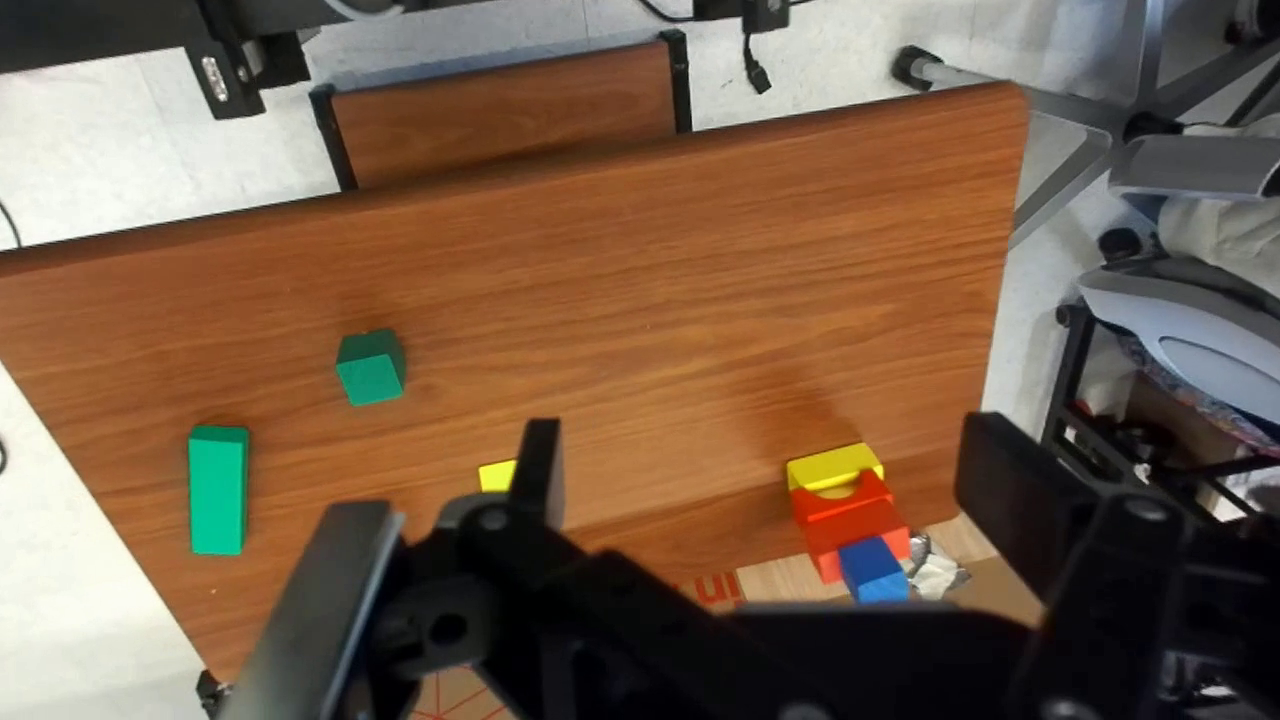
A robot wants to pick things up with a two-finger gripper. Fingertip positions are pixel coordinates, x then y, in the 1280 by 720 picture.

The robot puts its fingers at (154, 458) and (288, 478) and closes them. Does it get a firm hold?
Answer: Yes

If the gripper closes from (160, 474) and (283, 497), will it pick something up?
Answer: Yes

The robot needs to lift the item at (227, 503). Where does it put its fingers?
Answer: [[177, 481], [268, 487]]

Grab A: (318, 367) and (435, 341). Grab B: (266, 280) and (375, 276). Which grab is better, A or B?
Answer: A

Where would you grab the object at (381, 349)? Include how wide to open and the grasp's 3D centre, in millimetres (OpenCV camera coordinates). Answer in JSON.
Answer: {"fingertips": [[362, 298], [391, 401]], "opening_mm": 71, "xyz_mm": [-152, -6, 422]}

